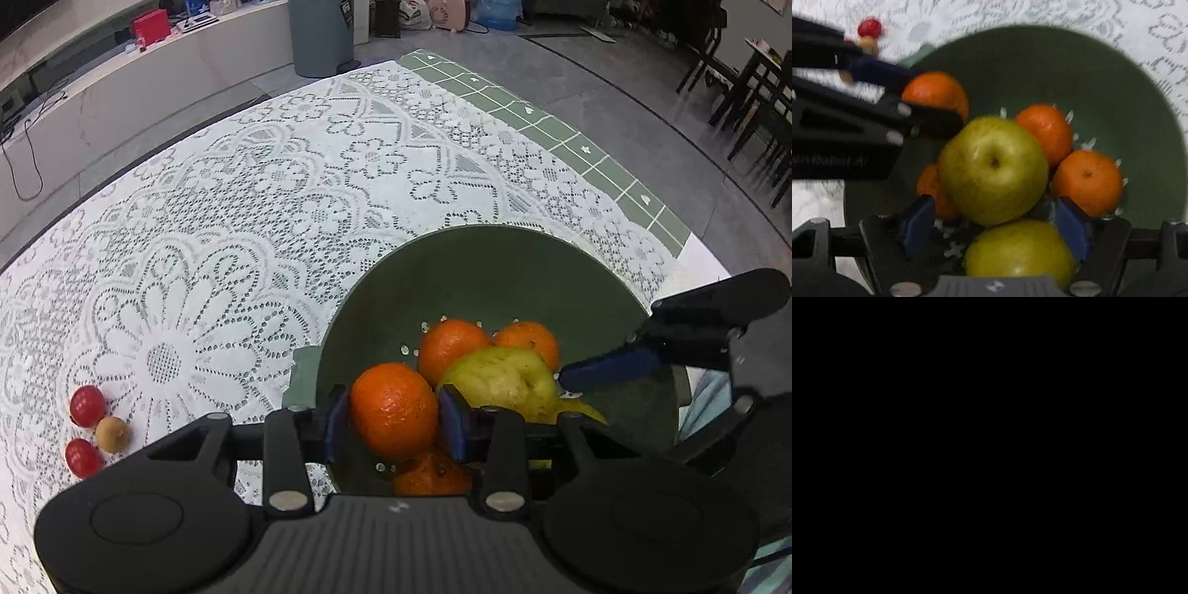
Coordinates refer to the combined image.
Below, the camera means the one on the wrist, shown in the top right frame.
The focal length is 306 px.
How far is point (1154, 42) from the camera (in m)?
0.262
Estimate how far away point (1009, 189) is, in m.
0.158
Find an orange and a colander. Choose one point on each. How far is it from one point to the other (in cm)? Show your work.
Orange: at (940, 96), depth ≈ 17.8 cm
Colander: at (1144, 100), depth ≈ 16.4 cm
Gap across the image ≈ 12.0 cm
Depth gap = 17.8 - 16.4 = 1.4 cm
Straight-line distance = √(gap across the image² + depth gap²) = √(12.0² + 1.4²) = 12.1 cm
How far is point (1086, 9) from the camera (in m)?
0.303
